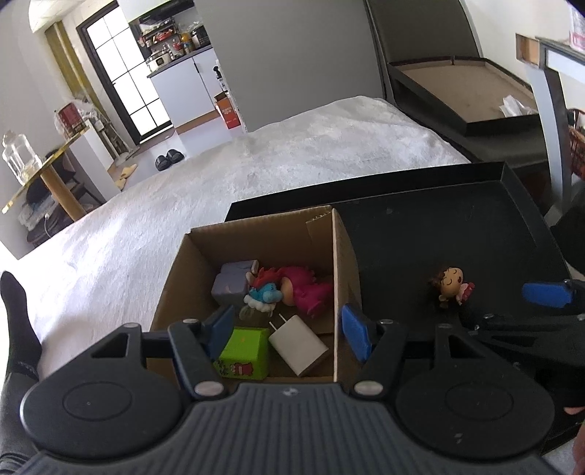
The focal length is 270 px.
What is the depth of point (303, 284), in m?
0.25
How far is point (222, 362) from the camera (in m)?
0.21
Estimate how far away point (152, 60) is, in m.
1.91
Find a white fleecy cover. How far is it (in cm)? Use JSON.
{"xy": [256, 157], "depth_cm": 56.3}
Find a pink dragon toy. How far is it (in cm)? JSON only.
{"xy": [305, 287], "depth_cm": 25.0}
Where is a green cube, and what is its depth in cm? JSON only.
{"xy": [243, 353], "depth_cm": 21.1}
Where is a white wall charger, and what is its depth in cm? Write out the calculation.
Position in the image: (298, 345)
Endpoints: (280, 355), (310, 328)
Size in the image = sqrt((310 - 280)^2 + (355 - 328)^2) = 40 px
Real size ≈ 3.5 cm
Distance = focal length * real size / size in the image = 270 * 3.5 / 40 = 23.6 cm
